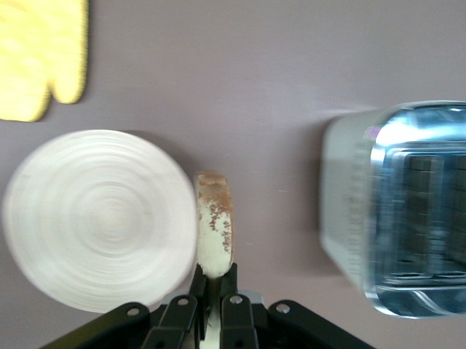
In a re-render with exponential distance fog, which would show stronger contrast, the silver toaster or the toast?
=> The toast.
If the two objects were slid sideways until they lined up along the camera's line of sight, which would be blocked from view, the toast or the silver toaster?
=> The silver toaster.
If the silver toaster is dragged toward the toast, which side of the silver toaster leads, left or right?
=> Left.
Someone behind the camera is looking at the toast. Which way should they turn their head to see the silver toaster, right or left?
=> Right.
